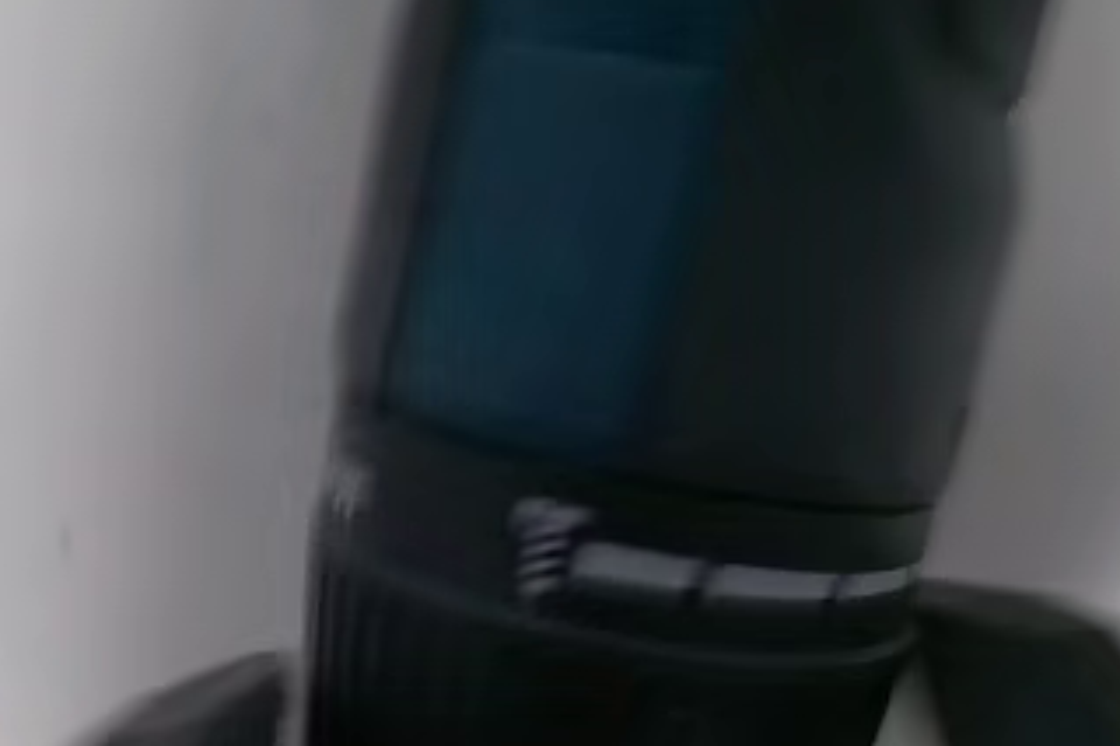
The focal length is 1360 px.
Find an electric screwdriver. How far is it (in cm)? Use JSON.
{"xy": [691, 190], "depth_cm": 7.8}
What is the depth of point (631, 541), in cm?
8.1
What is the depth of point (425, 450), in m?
0.085
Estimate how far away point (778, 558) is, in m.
0.082
